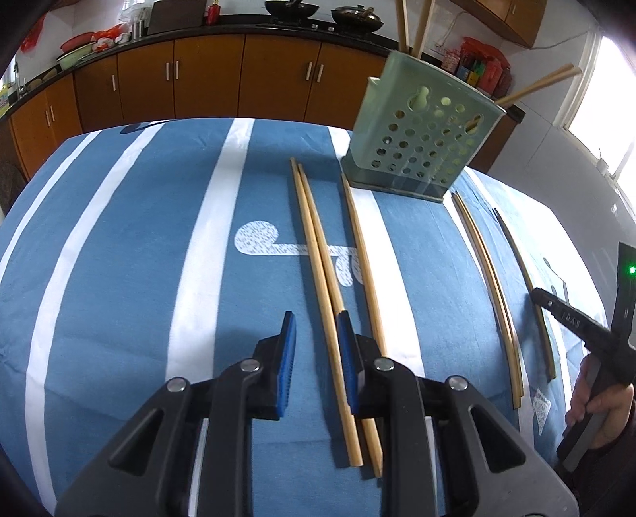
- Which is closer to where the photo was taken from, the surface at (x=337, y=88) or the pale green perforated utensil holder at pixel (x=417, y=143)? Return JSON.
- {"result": "pale green perforated utensil holder at pixel (x=417, y=143)"}
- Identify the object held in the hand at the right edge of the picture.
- It is a black hand-held gripper device with a dark handle.
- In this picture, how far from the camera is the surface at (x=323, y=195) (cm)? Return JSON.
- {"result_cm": 22}
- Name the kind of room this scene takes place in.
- A kitchen
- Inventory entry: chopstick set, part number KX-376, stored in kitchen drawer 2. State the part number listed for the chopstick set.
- KX-376
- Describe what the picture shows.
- A black two-jawed gripper reaches over a table with a blue and white striped cloth, where wooden chopsticks lie near a pale green perforated holder, with wooden cabinets behind and a hand holding another device at the right.
